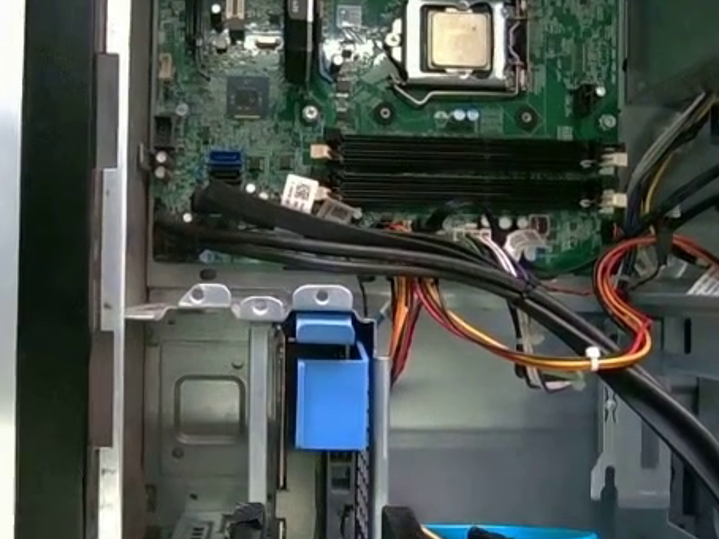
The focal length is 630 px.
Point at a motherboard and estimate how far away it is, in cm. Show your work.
Location: (377, 59)
Opposite edges: (155, 67), (618, 82)
Apparent size = √((618 − 155)² + (82 − 67)²) = 463 px
Physical size ≈ 24.4 cm
Depth = focal length × physical size ÷ apparent size = 630 × 24.4 ÷ 463 = 33.2 cm
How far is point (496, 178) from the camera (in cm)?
32.0
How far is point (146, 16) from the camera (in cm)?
31.4
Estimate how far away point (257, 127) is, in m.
0.324
